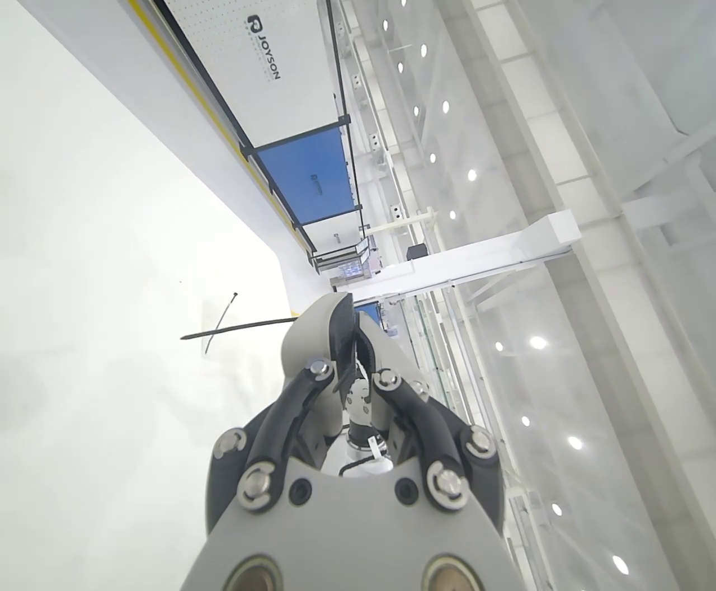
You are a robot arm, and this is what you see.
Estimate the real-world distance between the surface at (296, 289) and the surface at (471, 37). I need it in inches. Straight line: 163.5in.
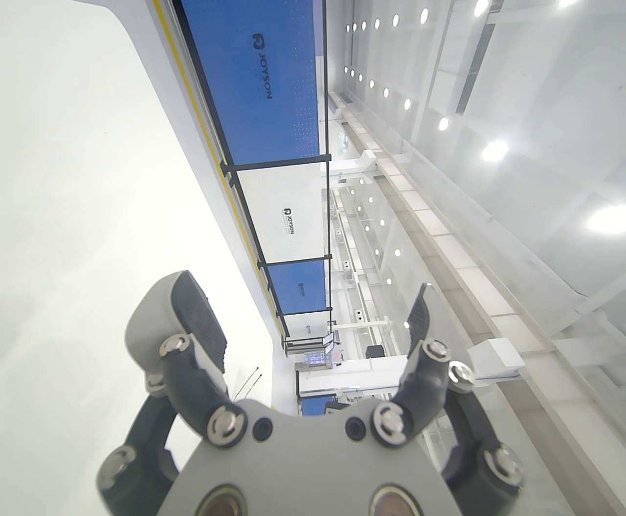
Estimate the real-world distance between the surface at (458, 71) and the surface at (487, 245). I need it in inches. Straight line: 105.2in.
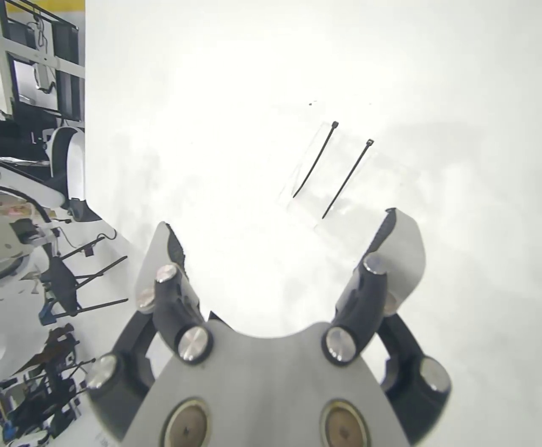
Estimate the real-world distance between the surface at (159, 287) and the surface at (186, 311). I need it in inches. Straight line: 0.6in.
